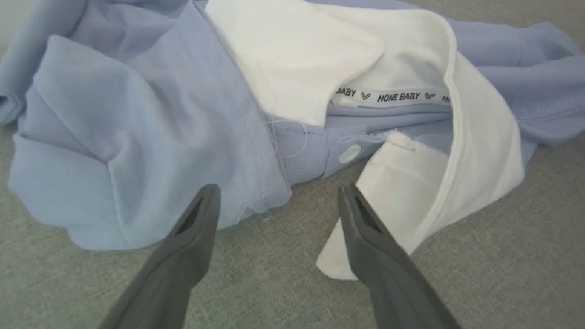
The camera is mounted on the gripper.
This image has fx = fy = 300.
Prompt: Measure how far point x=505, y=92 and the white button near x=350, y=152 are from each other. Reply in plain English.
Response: 3.5 inches

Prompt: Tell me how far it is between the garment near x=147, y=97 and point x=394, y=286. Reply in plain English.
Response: Best guess: 4.9 inches.

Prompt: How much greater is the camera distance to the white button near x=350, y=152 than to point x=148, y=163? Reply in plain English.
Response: About 1.0 inches further away.

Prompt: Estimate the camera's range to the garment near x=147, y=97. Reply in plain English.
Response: The garment near x=147, y=97 sits about 5.3 inches away.

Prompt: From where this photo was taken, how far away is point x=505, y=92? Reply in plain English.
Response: It's about 6.1 inches away.

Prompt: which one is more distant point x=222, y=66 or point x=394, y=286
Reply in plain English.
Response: The more distant is point x=222, y=66.

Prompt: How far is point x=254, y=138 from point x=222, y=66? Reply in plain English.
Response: roughly 2.0 inches

